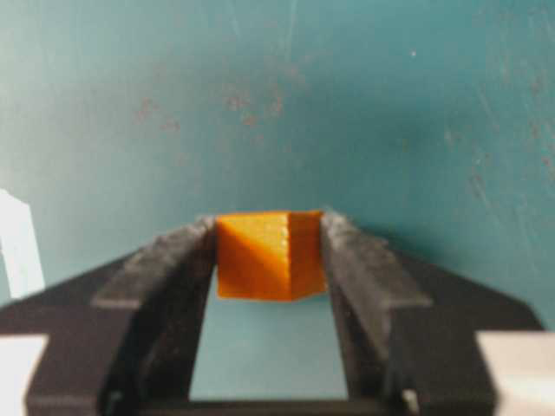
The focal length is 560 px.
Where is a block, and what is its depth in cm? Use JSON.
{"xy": [269, 250], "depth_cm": 14.1}
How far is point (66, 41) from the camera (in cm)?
18.2
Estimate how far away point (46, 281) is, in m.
0.185
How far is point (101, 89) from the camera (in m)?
0.182
